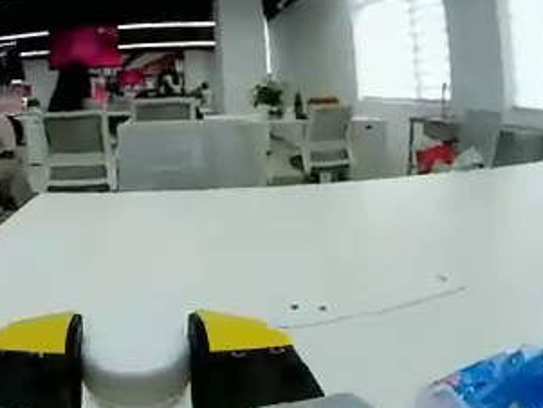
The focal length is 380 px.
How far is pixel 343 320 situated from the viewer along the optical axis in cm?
44.0

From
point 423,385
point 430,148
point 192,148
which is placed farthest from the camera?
point 430,148

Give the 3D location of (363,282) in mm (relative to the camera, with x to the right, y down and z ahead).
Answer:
(136, 112, 529)

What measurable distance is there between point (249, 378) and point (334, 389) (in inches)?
11.28

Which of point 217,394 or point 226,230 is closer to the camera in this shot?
point 217,394

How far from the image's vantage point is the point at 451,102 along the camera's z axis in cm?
287.9

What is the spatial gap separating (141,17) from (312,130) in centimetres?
312.0

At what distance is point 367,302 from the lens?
476 millimetres

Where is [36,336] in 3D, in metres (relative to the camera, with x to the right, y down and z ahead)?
(-0.059, 0.039, 0.085)

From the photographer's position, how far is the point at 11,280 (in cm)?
45.9

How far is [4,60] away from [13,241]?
441.1 cm

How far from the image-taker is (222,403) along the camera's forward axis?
0.074 meters

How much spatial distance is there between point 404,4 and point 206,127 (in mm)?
2879

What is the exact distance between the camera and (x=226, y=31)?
4678 mm

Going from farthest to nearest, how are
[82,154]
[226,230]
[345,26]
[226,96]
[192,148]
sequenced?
[226,96] > [345,26] > [82,154] > [192,148] > [226,230]

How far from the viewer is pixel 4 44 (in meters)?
3.618

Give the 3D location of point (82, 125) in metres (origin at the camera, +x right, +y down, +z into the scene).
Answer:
(-1.084, -0.443, 1.969)

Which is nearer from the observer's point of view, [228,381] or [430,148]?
[228,381]

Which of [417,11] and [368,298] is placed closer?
[368,298]

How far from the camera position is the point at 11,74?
364.9 cm

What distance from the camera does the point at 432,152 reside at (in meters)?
2.378

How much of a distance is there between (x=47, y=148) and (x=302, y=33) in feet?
14.856

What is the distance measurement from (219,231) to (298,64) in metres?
5.407
